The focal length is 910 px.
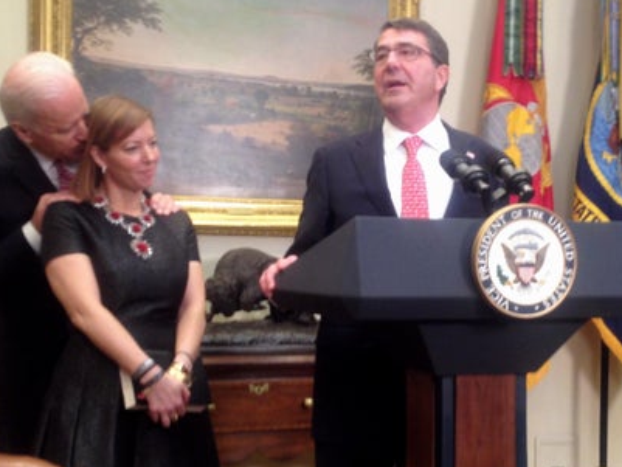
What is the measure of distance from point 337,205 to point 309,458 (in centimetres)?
183

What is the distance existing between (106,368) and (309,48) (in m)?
1.97

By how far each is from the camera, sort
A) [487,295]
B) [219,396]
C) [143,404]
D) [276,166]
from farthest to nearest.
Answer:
[276,166] → [219,396] → [143,404] → [487,295]

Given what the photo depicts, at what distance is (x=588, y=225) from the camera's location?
121 centimetres

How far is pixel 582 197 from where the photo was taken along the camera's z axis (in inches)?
138

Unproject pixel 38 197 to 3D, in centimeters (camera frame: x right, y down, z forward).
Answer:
(-58, -8, 198)

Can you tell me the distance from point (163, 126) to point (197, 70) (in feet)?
0.79

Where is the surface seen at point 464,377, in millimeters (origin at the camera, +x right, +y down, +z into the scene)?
(207, 195, 1221)

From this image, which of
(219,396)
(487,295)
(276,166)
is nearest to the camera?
(487,295)

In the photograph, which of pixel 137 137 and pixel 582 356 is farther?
pixel 582 356

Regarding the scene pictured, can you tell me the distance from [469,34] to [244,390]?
174 centimetres

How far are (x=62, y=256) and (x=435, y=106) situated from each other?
79 centimetres

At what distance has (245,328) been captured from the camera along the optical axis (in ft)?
10.0

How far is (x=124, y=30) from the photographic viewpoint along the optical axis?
329 cm

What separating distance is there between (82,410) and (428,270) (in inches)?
36.7

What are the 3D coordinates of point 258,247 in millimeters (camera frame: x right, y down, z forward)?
(-195, 53, 3412)

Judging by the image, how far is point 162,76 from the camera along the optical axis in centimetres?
333

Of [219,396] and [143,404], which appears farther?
[219,396]

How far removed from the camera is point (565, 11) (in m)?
3.80

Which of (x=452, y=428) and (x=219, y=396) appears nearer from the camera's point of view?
(x=452, y=428)

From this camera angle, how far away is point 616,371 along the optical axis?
3.84m

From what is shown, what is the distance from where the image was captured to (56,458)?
5.81 feet

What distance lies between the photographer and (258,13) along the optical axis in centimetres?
344
